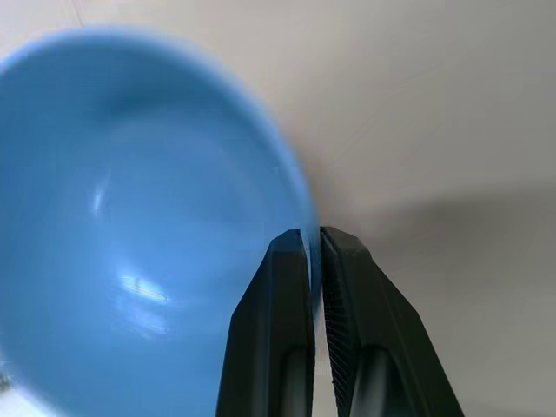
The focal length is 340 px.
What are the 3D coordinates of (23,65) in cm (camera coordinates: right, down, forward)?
(-7.2, -4.1, 9.5)

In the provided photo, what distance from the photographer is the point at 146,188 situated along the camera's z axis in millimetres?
137

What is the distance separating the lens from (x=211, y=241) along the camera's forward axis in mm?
135

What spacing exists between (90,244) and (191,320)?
0.176 feet

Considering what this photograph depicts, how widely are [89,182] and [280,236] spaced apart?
95 mm

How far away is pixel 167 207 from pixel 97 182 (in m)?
0.031

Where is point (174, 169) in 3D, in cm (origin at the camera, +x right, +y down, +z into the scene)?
(-4.0, -1.6, 13.2)

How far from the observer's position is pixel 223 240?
133 millimetres

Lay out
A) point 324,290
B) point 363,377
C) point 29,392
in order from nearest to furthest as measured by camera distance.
point 363,377 → point 324,290 → point 29,392

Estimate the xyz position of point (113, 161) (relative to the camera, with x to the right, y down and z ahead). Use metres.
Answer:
(-0.066, -0.020, 0.136)

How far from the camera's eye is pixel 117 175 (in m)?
0.138

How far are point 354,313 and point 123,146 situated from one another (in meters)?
0.110

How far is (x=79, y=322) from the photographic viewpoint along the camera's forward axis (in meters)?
0.140

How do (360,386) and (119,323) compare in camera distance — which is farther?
(119,323)

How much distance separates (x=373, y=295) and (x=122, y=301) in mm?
115

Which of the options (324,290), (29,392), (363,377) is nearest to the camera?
(363,377)

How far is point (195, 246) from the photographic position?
0.137 meters

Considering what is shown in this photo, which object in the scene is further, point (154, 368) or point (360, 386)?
point (154, 368)

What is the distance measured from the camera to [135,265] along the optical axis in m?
0.144

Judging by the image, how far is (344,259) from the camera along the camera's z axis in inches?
2.99

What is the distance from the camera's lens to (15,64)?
0.095 m

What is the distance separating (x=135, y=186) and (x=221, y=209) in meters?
0.039
